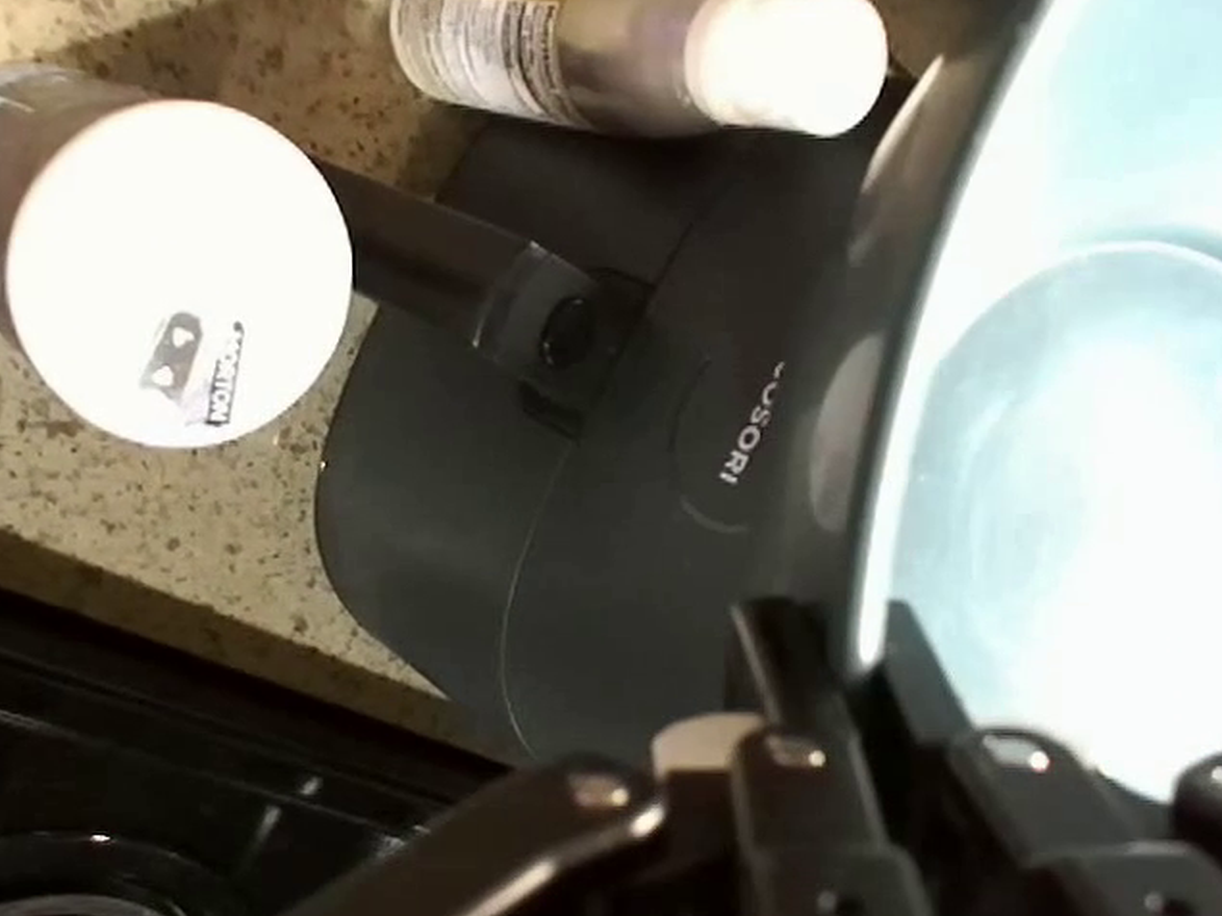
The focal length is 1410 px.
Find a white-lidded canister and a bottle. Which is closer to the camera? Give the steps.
White-lidded canister: at (129, 226), depth ≈ 33.5 cm
Bottle: at (582, 37), depth ≈ 39.5 cm
Comparison: 33.5 < 39.5
Closer: white-lidded canister
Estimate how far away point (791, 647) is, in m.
0.147
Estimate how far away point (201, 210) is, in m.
0.343
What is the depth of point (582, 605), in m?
0.395
